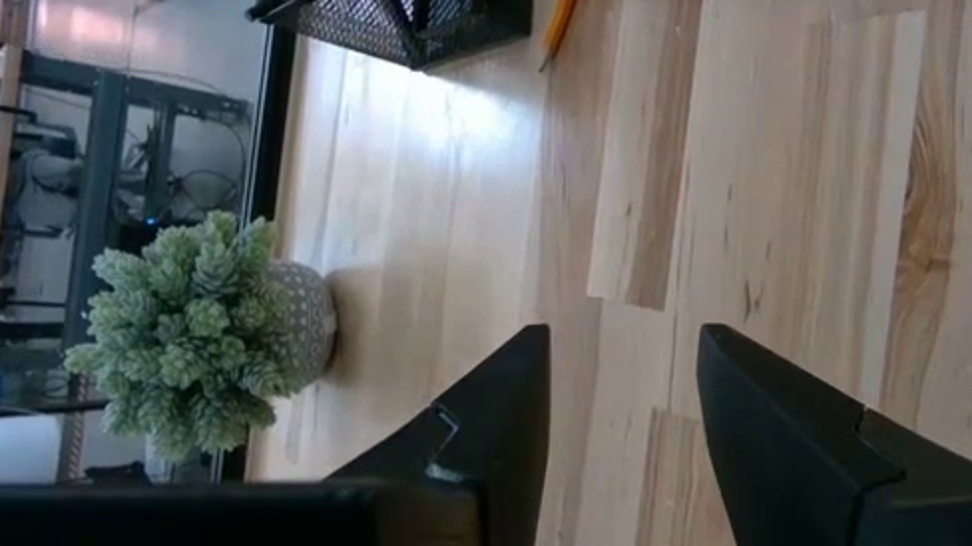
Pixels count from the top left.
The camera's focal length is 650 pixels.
A person stands in front of the camera, facing it. Which of their hands, left or right, is nearer to the plant?
right
If the gripper moved sideways into the plant, which side of the gripper, left or right, would trail behind the contact, as the camera sees it?
right
